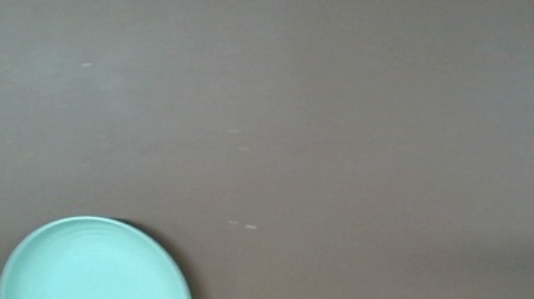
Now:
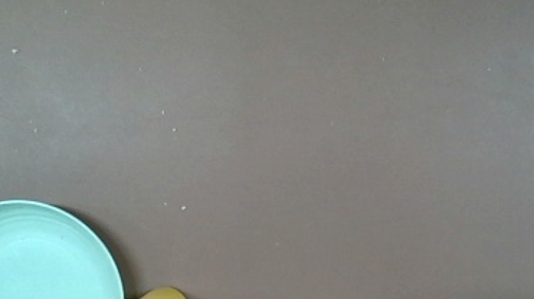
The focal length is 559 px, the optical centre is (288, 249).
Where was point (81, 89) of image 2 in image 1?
[152, 105]
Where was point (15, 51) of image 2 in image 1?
[87, 64]
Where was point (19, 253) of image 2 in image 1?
[89, 265]
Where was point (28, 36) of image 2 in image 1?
[100, 50]
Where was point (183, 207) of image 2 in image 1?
[251, 226]
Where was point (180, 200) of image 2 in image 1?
[248, 219]
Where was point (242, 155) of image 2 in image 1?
[312, 176]
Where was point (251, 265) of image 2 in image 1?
[317, 285]
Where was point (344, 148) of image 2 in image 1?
[417, 172]
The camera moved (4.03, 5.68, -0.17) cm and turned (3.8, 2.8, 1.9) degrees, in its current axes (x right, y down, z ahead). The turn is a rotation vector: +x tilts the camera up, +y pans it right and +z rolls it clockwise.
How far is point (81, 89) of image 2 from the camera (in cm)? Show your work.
In image 1: (152, 105)
Lens distortion: small
With the camera's turn undone = (152, 105) rotated by (-3.8, -2.8, -1.9) degrees = (121, 147)
Disparity in y = 147 - 89 = 58 px
Pixels from centre = 147 - 249 = -102 px
Depth = (focal length * move down - pixels from centre * move ahead) / disparity = (559 * 5.68 - (-102) * (-0.17)) / 58 = (3175.12 - 17.34) / 58 = 3157.78 / 58 = 54.4 cm
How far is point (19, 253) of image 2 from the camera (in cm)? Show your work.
In image 1: (89, 265)
Lens distortion: small
With the camera's turn undone = (89, 265) rotated by (-3.8, -2.8, -1.9) degrees = (58, 310)
Disparity in y = 310 - 253 = 57 px
Pixels from centre = 310 - 249 = 61 px
Depth = (focal length * move down - pixels from centre * move ahead) / disparity = (559 * 5.68 - 61 * (-0.17)) / 57 = (3175.12 - (-10.37)) / 57 = 3185.49 / 57 = 55.9 cm
